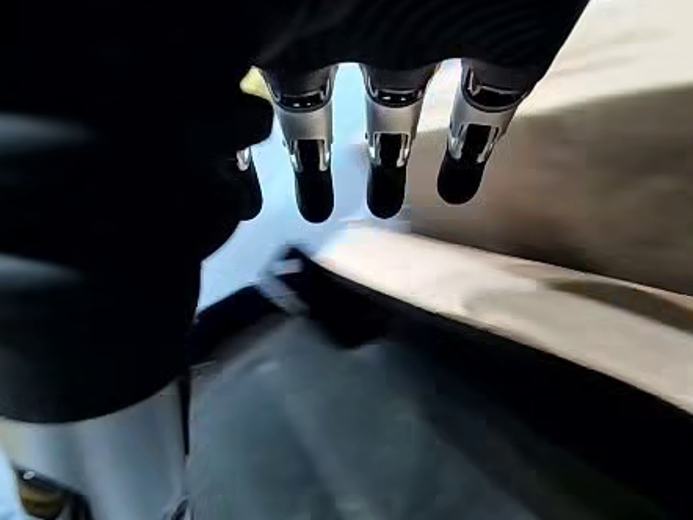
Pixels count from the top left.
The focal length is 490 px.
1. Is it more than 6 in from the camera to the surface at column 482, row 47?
no
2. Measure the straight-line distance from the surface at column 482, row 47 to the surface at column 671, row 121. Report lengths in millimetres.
approximately 84 mm
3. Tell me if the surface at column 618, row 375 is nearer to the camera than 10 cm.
no
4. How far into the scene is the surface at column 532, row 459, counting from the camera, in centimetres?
approximately 12.3 cm
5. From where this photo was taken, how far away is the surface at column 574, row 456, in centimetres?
approximately 13.0 cm
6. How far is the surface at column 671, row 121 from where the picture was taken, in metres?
approximately 0.134 m
